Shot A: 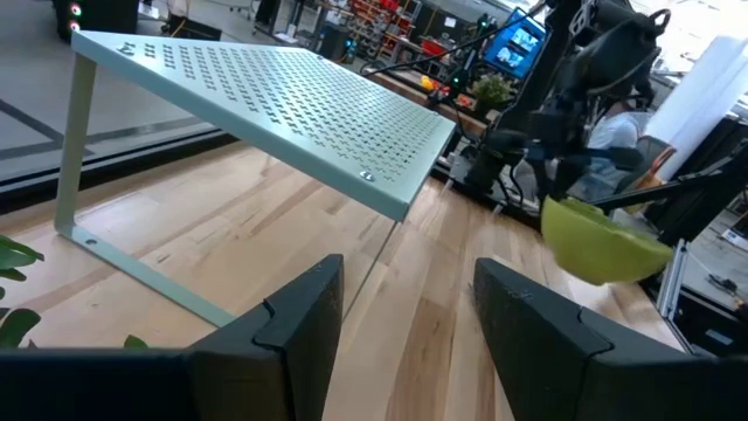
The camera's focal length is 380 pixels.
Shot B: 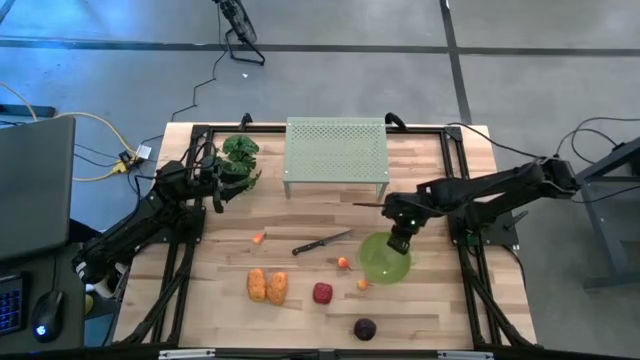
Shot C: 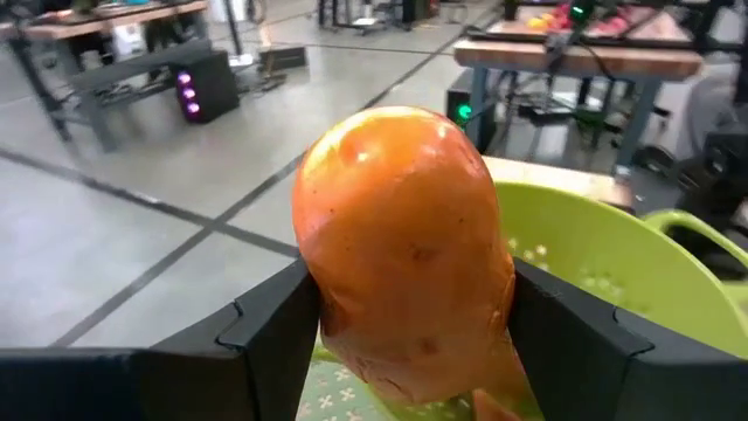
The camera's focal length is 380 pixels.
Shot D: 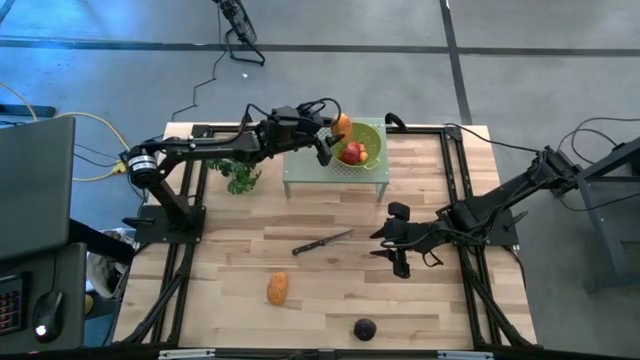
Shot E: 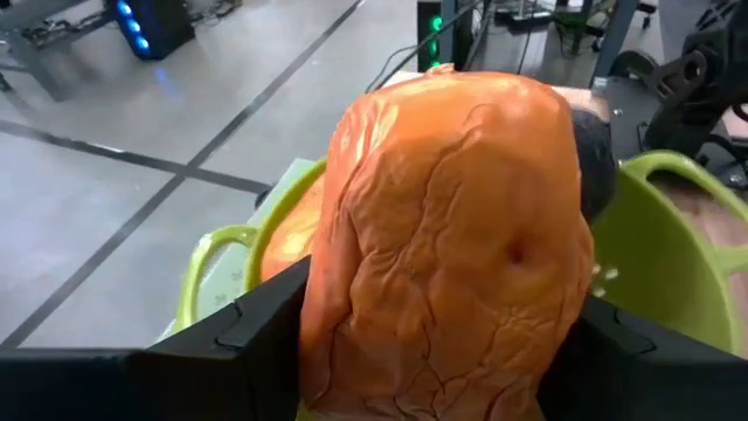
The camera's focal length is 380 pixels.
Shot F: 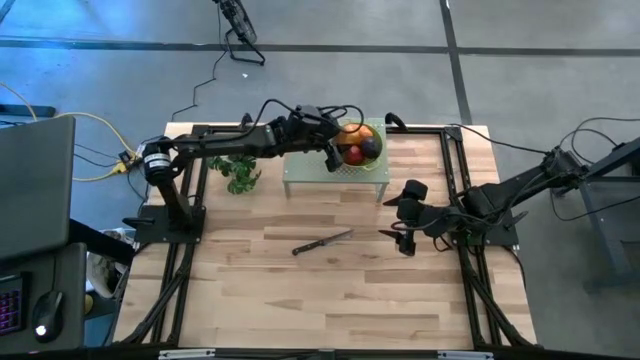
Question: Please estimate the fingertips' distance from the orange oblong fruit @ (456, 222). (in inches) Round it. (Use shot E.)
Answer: Estimated at 2 inches.

